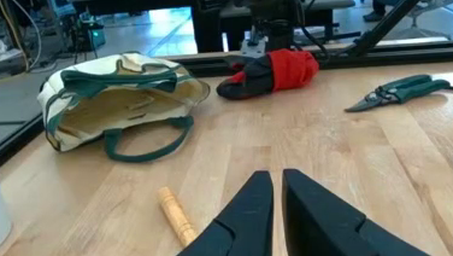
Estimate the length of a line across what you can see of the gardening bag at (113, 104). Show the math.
Real size ≈ 20.6 cm
Edges: (40, 93), (191, 117)
Apparent size = sqrt((191 - 40)^2 + (117 - 93)^2) = 153 px
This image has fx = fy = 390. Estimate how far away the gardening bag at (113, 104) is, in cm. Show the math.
Distance from the camera = focal length * real size / apparent size = 390 * 20.6 / 153 = 52.5 cm
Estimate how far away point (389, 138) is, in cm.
46.6
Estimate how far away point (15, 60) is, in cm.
419.2
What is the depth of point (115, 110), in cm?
52.9
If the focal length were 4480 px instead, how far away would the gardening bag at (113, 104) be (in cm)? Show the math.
Distance from the camera = focal length * real size / apparent size = 4480 * 20.6 / 153 = 603.2 cm
